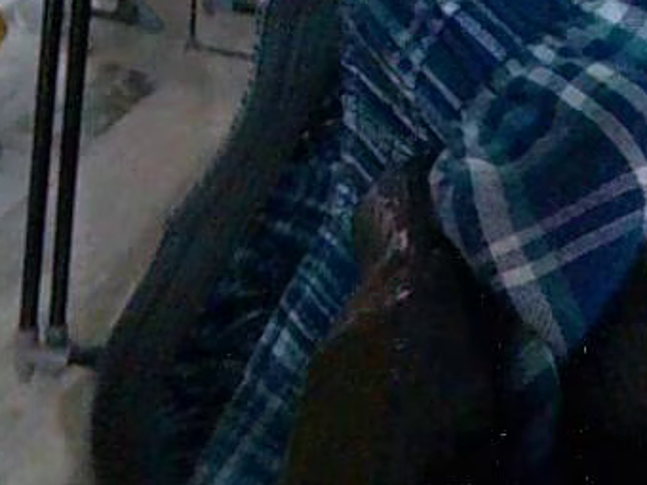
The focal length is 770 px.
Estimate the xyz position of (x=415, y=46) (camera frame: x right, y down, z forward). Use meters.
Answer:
(0.010, -0.022, 0.084)

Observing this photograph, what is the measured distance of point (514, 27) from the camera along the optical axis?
78 mm

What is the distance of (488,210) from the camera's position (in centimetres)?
6.4

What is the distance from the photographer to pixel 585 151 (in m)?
0.06

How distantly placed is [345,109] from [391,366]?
0.178 ft

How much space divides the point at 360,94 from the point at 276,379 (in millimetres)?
44

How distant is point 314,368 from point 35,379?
89.7 centimetres

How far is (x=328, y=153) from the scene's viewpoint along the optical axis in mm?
110

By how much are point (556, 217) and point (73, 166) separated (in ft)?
2.63

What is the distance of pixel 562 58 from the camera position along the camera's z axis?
0.07 m

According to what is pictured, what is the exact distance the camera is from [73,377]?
89.8 cm

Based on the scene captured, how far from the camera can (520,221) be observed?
0.06 metres

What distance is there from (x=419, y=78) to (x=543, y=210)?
0.091ft

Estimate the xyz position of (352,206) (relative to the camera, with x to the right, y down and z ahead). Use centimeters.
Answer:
(0.4, -0.5, 10.6)

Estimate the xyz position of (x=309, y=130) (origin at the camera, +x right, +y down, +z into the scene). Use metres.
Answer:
(-0.002, -0.016, 0.112)

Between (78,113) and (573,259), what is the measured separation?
78.9 cm

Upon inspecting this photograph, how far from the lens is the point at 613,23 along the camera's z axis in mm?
73

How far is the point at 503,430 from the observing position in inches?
2.43
